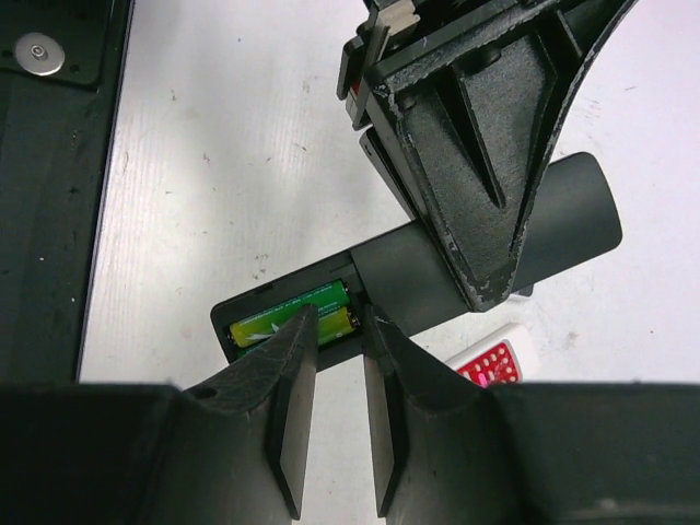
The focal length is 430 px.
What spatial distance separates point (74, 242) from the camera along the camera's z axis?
0.303 m

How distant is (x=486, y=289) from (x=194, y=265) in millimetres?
246

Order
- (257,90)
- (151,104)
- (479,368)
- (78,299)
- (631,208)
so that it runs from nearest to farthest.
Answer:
(78,299)
(151,104)
(257,90)
(479,368)
(631,208)

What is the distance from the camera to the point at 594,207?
5.89 inches

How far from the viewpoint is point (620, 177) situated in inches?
18.66

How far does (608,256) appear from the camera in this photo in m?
0.463

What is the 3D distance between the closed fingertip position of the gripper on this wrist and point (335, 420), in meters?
0.237

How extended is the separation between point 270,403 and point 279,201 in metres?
0.289

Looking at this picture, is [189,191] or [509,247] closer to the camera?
[509,247]

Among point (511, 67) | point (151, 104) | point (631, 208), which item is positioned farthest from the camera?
point (631, 208)

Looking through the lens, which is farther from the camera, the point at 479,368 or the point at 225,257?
the point at 479,368

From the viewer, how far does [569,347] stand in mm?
439

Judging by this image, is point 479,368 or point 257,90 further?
point 479,368

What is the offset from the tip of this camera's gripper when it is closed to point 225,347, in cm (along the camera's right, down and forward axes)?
(-4.0, 1.2, 0.2)

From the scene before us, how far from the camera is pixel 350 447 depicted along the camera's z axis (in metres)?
0.360

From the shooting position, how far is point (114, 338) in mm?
308

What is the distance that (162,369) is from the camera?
1.040 ft

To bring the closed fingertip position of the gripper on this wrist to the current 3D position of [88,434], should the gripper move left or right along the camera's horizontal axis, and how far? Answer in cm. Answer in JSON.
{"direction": "left", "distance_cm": 1.6}

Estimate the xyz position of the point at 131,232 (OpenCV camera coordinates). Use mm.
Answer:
(-159, -21, 315)

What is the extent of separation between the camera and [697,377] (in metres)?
0.499

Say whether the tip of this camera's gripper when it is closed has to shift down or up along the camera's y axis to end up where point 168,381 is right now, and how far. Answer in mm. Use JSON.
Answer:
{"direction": "down", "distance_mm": 70}

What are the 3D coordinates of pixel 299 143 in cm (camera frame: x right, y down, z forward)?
(-4.0, -9.8, 35.9)

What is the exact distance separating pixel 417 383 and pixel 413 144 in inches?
3.19

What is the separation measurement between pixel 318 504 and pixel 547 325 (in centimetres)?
27.4

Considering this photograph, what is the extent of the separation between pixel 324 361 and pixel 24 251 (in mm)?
258

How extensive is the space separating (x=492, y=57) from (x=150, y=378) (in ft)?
0.994

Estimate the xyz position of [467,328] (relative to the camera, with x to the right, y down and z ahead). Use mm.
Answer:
(112, 63, 402)
